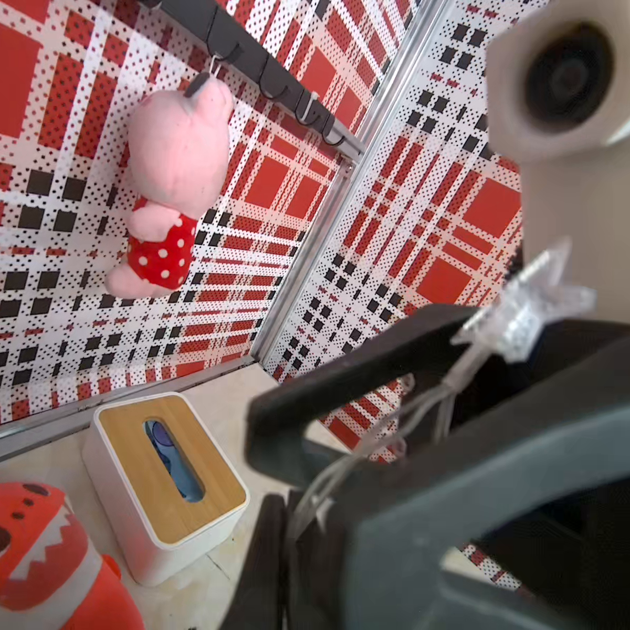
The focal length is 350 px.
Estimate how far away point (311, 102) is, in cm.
46.0
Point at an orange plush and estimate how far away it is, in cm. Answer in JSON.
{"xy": [3, 565], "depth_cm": 23.6}
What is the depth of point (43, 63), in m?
0.270
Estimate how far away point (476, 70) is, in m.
0.590
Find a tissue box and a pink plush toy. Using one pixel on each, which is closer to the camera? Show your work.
Tissue box: pixel (168, 528), depth ≈ 34.3 cm
Pink plush toy: pixel (178, 132), depth ≈ 28.6 cm
Compare the depths: 28.6 < 34.3
Answer: pink plush toy
